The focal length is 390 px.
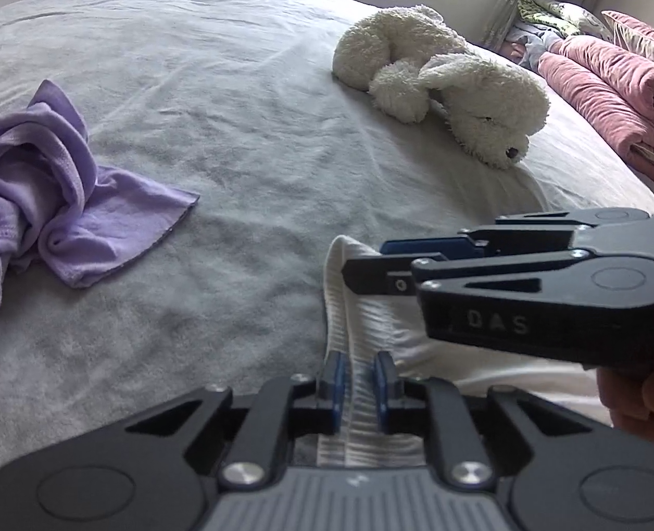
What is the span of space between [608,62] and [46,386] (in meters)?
1.363

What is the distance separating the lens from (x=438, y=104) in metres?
0.468

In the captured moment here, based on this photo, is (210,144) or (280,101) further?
(280,101)

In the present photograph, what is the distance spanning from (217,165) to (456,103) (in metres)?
0.273

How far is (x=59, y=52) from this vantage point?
13.20 inches

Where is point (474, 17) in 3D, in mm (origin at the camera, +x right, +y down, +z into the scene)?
(880, -1539, 1922)

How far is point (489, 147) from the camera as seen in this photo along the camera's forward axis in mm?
382

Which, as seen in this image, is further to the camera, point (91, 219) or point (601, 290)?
point (91, 219)

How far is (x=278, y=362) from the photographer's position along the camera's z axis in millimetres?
164

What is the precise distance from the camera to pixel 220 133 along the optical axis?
0.279 meters

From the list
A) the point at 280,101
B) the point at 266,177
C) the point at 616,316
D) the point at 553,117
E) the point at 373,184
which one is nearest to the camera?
the point at 616,316

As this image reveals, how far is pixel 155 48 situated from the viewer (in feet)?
1.279

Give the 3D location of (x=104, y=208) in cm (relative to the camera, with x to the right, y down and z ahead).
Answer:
(-12.9, -3.3, 19.7)

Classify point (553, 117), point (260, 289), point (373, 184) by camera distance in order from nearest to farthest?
point (260, 289), point (373, 184), point (553, 117)

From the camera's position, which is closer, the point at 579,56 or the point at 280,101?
the point at 280,101

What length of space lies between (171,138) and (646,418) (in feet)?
1.058

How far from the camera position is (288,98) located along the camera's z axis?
1.167 ft

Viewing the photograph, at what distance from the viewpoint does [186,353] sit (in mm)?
155

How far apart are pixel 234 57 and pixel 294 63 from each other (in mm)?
76

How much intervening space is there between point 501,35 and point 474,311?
2.394 meters

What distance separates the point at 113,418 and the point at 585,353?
164mm

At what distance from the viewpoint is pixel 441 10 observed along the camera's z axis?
76.09 inches

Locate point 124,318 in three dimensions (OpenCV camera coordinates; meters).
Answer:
(-0.091, 0.023, 0.156)
